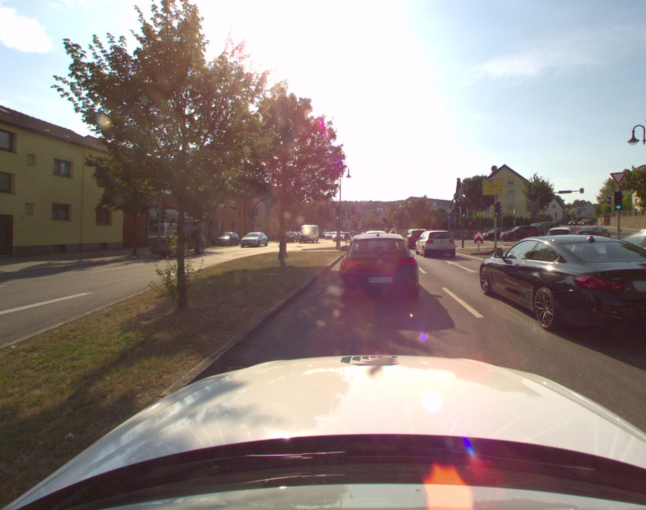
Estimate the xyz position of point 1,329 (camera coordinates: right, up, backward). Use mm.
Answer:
(-4935, -1114, -6194)

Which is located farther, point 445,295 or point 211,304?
point 445,295

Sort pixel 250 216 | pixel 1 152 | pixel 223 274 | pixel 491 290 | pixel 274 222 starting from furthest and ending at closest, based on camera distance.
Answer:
pixel 274 222
pixel 250 216
pixel 1 152
pixel 223 274
pixel 491 290

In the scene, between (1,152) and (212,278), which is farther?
(1,152)

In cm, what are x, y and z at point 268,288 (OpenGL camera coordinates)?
(-122, -75, -851)

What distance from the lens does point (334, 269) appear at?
44.7 feet

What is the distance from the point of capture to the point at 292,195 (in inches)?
608

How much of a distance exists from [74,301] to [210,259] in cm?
1124

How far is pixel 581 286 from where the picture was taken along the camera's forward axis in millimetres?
4075

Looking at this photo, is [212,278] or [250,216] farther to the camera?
[250,216]

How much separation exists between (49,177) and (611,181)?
3407 centimetres

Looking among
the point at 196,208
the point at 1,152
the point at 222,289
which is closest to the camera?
the point at 222,289

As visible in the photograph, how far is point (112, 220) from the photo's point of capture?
2809 centimetres

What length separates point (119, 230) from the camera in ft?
95.0

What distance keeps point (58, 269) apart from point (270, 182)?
9397 millimetres

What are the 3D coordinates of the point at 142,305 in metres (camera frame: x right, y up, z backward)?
(-3.35, -0.91, -7.17)

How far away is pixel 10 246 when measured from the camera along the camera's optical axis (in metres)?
20.9

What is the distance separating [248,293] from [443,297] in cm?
427

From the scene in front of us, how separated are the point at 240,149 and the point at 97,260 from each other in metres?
18.8

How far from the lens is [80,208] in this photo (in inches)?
992

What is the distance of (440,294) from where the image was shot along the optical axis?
7680 mm

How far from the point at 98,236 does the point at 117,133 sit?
2538 centimetres

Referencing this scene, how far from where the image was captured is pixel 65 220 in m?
24.3
